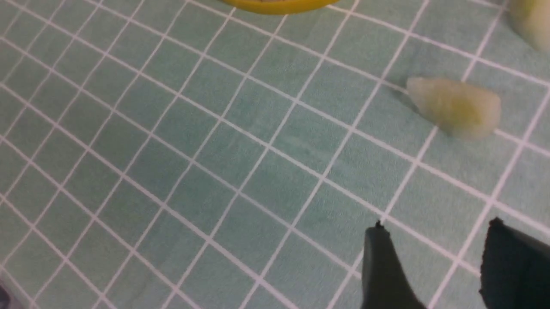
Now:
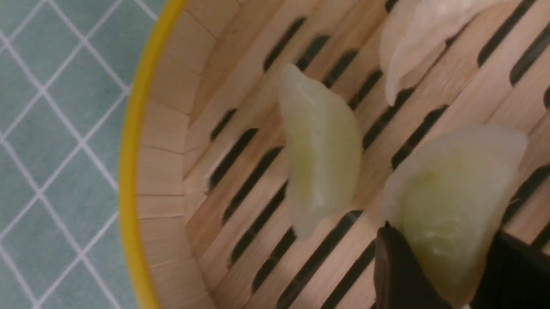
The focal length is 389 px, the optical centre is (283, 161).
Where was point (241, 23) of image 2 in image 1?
out of view
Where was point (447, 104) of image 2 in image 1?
out of view
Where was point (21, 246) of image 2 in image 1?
[86, 33]
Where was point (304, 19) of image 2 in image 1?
out of view
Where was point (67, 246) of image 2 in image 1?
[117, 21]
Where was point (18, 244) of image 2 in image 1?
[84, 33]
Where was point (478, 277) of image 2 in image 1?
on the gripper
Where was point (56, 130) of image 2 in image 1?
out of view
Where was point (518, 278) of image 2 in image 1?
on the gripper
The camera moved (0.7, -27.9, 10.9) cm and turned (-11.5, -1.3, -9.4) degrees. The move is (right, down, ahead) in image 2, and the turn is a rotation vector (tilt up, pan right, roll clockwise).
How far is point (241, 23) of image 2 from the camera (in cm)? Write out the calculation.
Match in image 1: out of view, so can't triangulate
Depth ≈ 17.6 cm
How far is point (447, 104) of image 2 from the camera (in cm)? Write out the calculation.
Match in image 1: out of view, so can't triangulate
Depth ≈ 15.3 cm
